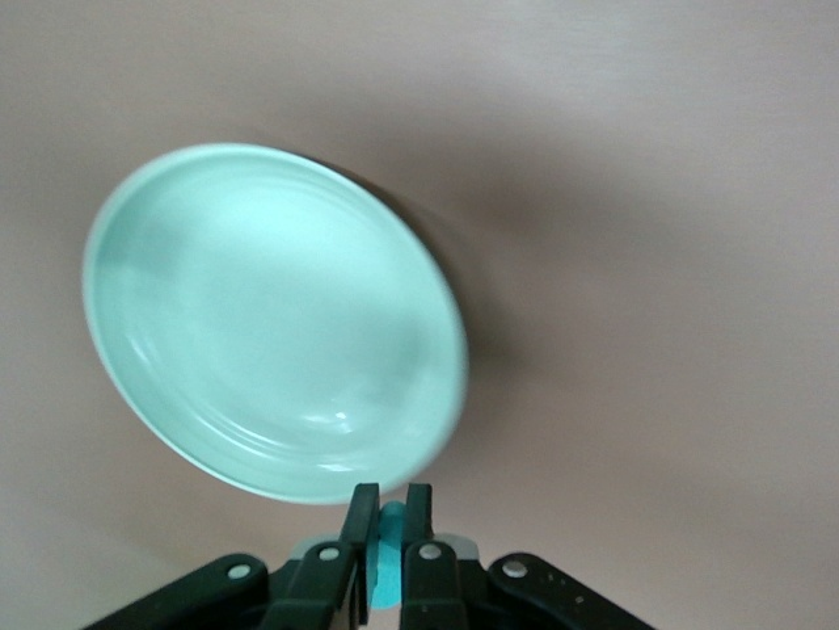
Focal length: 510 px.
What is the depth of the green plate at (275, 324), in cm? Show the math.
Physical span ≈ 20.0 cm
Edges: (129, 178), (420, 469)
Apparent span = sqrt((420 - 129)^2 + (469 - 178)^2) = 412 px
Depth = focal length * physical span / apparent span = 510 * 20.0 / 412 = 24.8 cm
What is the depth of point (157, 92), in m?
0.235
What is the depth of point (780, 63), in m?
0.189
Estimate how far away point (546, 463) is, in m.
0.284
